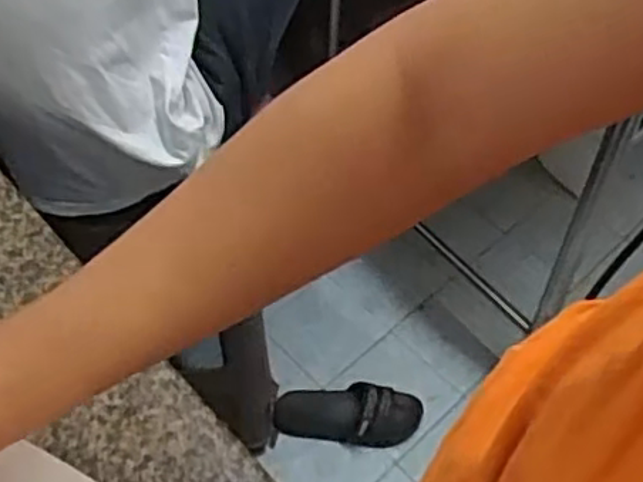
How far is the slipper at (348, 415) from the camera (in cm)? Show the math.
Opposite edges: (273, 405), (422, 421)
Actual span across the line of sight ≈ 27.7 cm
Span in pixels = √((422 - 273)² + (421 - 405)²) = 150 px
Focal length ≈ 790 px
Distance from the camera = focal length × actual span / span in pixels = 790 × 27.7 / 150 = 145.9 cm
